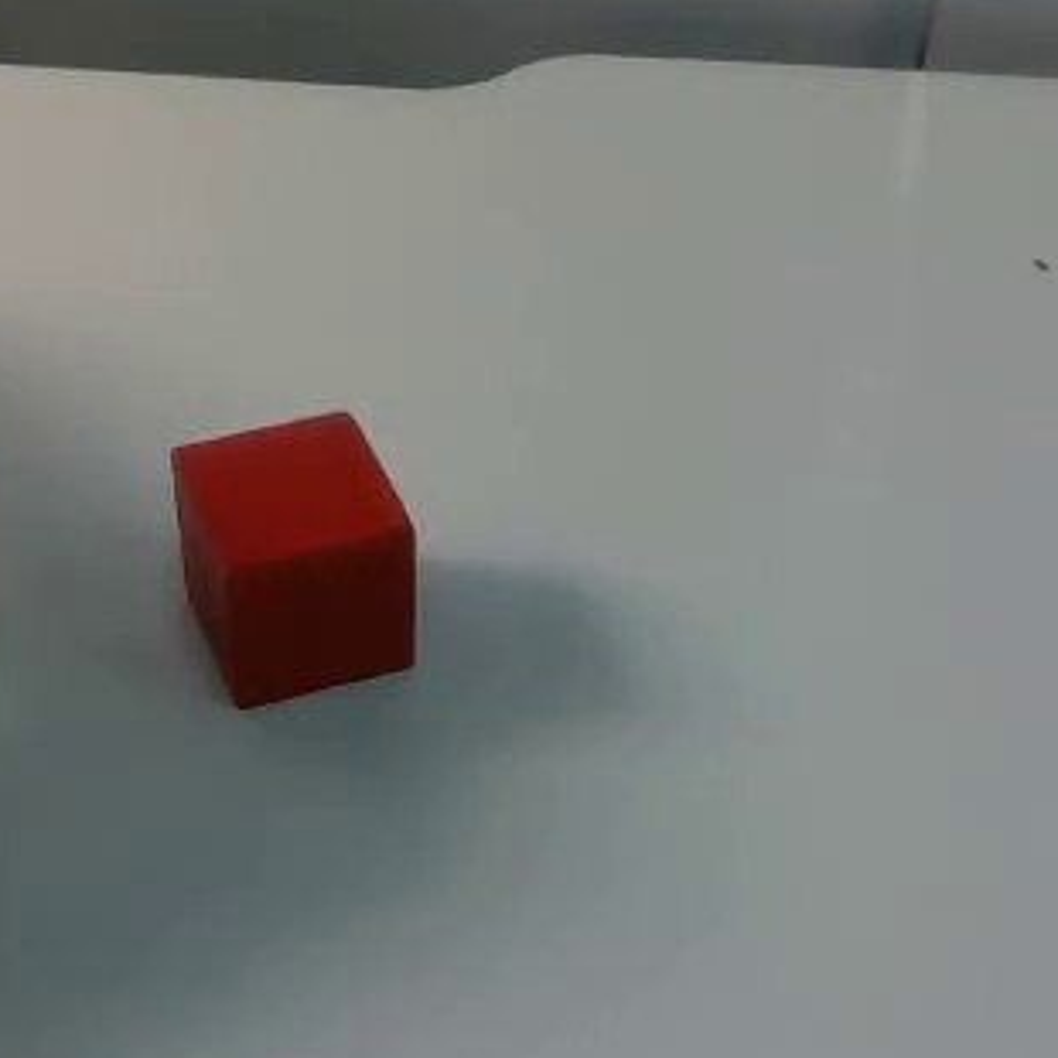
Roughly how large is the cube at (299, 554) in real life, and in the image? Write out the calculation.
Real span ≈ 6.8 cm
Endpoints: (270, 426), (329, 686)
Span in the image = √((329 - 270)² + (686 - 426)²) = 267 px
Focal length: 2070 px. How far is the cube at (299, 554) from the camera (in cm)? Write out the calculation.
Distance = focal length × real span / span in the image = 2070 × 6.8 / 267 = 52.7 cm
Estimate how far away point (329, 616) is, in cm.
52.0
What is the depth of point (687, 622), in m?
0.556
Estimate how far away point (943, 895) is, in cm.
49.3
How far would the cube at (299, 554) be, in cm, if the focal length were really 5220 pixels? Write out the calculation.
Distance = focal length × real span / span in the image = 5220 × 6.8 / 267 = 132.9 cm
